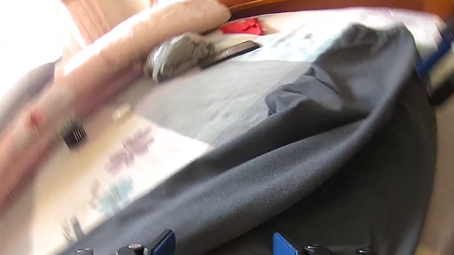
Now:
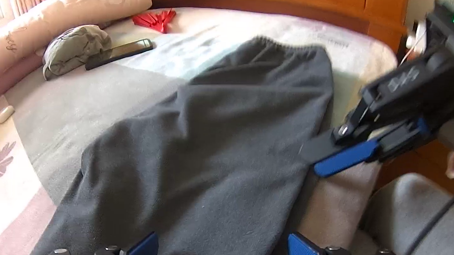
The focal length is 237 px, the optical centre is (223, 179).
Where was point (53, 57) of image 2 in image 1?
[165, 62]
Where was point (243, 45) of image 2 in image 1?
[345, 31]
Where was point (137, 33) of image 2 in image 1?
[234, 38]
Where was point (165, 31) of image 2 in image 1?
[261, 33]
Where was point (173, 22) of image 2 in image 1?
[263, 26]
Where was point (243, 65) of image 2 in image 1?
[352, 44]
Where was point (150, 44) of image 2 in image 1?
[255, 44]
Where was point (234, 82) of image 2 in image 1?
[352, 57]
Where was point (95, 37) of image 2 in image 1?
[199, 43]
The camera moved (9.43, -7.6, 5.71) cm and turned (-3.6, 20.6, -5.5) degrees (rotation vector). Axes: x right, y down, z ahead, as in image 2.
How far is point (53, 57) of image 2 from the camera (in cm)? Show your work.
Match in image 1: (165, 62)
Lens distortion: too large to triangulate
Depth ≈ 38.9 cm
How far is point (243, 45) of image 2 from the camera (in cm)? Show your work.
Match in image 1: (345, 31)
Lens distortion: too large to triangulate
Depth ≈ 33.0 cm
